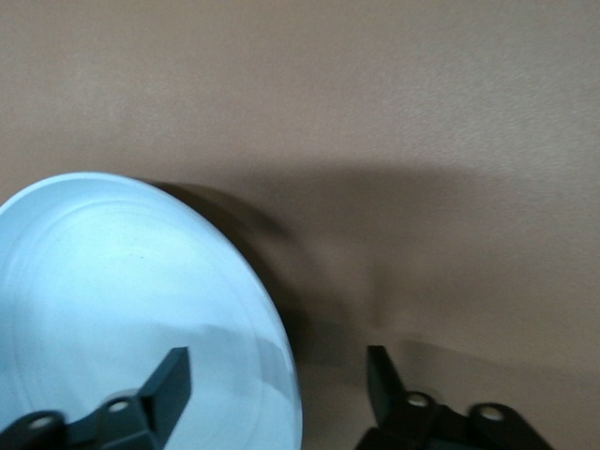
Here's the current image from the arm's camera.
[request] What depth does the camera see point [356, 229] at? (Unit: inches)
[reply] 6.3 in
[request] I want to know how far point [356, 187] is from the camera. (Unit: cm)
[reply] 15.8 cm
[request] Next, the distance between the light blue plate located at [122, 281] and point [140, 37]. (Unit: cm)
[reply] 12.6 cm
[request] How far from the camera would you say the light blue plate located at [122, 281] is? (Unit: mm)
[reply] 198 mm
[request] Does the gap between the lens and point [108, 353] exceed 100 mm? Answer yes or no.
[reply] yes
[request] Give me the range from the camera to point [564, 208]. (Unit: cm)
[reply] 13.7 cm
